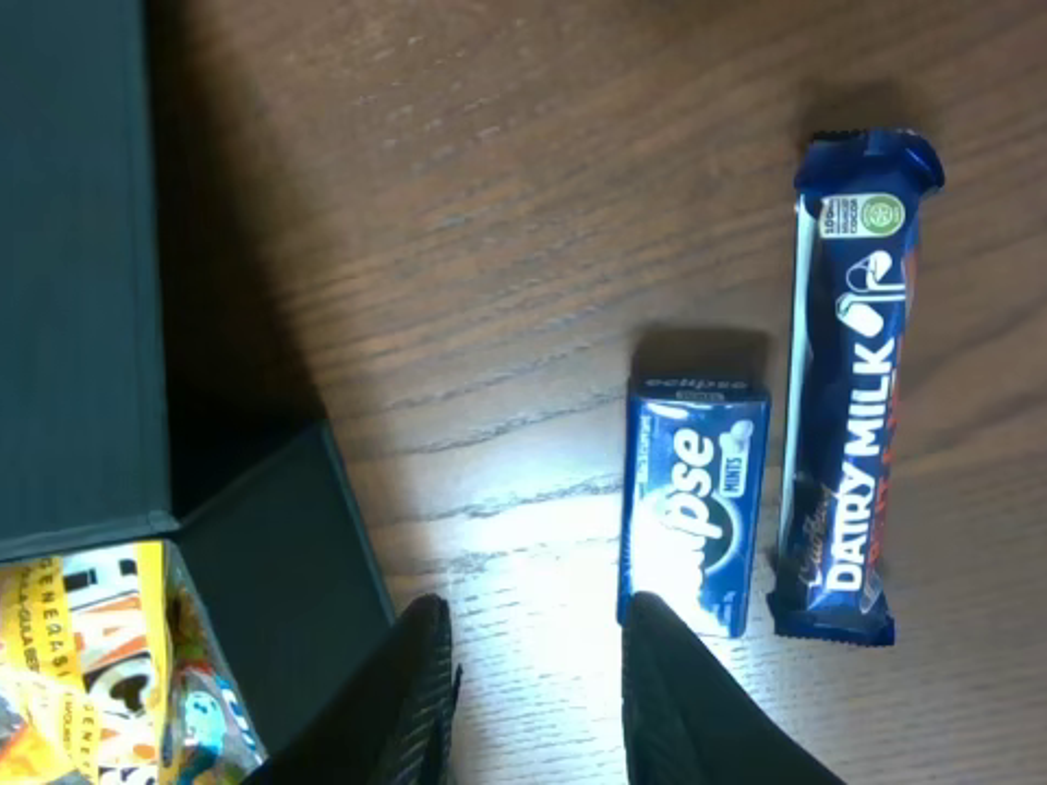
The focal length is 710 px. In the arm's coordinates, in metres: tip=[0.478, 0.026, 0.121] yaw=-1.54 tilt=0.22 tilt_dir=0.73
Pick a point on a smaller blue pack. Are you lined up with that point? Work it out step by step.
Smaller blue pack: pixel (696, 417)
Spot straight below the gripper: (589, 394)
Gap right in the image: about 0.031 m
Gap up in the image: about 0.001 m
Image right, in the arm's axes = (cos(yaw), sin(yaw)) = (cos(-1.54), sin(-1.54)) = (0.031, -1.000)
Image up, in the arm's axes = (-sin(yaw), cos(yaw)) = (1.000, 0.031)
Move = gap right * image right + gap up * image up = 0.031 * (0.031, -1.000) + 0.001 * (1.000, 0.031) = (0.002, -0.031) m
Goal = tip + move = (0.478, 0.026) + (0.002, -0.031) = (0.480, -0.005) m
Length of the move = sqrt(0.002^2 + (-0.031)^2) = 0.031 m
Lined up (within 0.02 m)? 0.031 >= 0.02, so no
